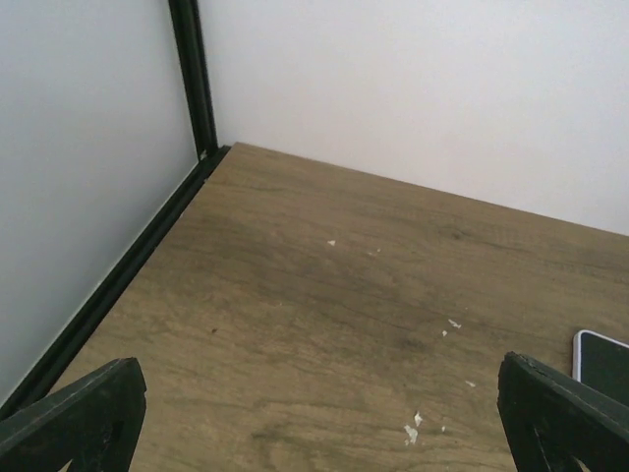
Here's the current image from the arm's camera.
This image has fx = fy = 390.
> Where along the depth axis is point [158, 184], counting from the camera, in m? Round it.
approximately 0.58 metres
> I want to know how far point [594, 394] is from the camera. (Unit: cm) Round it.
approximately 7 centimetres
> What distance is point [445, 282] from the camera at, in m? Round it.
approximately 0.49 metres
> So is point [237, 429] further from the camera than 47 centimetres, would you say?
no
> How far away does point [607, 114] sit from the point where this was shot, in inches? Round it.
approximately 18 inches
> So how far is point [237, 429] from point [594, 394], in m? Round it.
approximately 0.35 metres
